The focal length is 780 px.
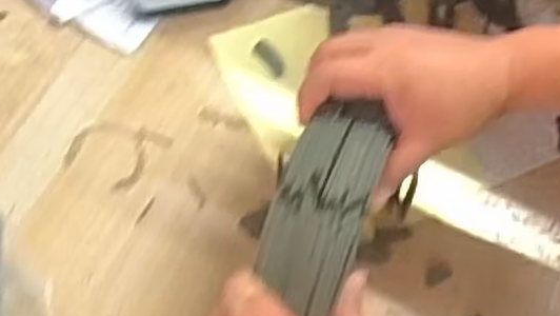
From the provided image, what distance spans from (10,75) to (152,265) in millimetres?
190

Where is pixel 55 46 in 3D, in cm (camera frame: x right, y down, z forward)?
(-17.8, -8.8, 60.1)

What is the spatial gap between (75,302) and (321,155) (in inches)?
7.94

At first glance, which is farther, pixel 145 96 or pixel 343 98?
pixel 145 96

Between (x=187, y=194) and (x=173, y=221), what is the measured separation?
23 millimetres

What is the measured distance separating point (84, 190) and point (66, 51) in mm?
118

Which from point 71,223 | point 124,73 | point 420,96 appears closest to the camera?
point 420,96

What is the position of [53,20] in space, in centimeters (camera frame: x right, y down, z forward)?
(-18.2, -11.0, 61.0)

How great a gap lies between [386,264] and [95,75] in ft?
0.86

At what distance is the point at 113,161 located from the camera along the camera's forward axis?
1.868ft

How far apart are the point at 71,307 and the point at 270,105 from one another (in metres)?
0.21

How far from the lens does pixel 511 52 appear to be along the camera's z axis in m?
0.45

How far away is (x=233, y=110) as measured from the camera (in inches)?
23.47

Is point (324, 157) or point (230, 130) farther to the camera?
point (230, 130)

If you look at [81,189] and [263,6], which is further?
[263,6]

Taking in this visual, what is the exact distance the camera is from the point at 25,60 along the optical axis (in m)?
0.59

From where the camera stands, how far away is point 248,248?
21.64 inches

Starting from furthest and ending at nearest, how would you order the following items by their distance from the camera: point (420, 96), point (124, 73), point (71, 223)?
point (124, 73) → point (71, 223) → point (420, 96)

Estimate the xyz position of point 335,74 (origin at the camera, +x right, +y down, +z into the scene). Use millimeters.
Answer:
(32, -50, 460)

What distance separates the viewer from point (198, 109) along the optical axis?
595 mm

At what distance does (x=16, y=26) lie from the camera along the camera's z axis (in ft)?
1.99

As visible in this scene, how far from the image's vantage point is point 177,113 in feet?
1.94

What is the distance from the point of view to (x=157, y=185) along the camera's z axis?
56.3cm
